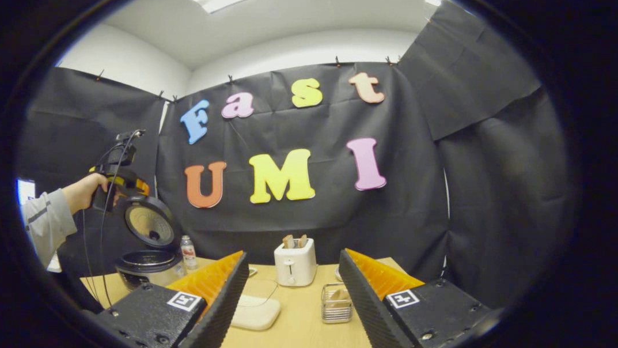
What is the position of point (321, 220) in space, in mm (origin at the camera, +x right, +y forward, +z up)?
(67, 907, -263)

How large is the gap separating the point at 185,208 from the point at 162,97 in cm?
117.2

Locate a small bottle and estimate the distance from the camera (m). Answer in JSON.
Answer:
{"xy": [188, 251], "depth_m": 0.651}

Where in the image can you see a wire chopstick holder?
(337,304)

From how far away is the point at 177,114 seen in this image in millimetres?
1184

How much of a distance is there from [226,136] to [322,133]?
599 millimetres

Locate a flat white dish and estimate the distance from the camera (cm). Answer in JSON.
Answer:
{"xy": [255, 312], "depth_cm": 31.4}

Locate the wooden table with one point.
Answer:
(299, 339)

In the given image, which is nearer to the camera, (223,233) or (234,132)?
(223,233)

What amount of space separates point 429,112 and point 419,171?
1.431 ft

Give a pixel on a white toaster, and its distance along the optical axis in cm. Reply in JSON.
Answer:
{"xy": [295, 262], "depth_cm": 53.5}

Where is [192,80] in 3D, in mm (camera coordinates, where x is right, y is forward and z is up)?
(-1104, 1342, 1075)

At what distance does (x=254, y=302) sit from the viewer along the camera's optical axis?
14.67 inches

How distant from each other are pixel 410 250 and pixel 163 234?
1.132m

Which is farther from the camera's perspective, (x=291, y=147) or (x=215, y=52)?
(x=215, y=52)

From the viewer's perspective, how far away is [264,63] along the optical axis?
4.195 feet

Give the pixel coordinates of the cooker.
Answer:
[148,265]

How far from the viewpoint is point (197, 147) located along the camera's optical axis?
42.58 inches

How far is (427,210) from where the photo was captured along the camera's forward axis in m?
0.854

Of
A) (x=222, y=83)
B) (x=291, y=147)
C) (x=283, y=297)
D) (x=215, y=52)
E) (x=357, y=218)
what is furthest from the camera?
(x=215, y=52)

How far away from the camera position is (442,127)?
0.833 m

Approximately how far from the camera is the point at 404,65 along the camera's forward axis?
1054 mm

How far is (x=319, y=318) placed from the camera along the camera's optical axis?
0.328 m
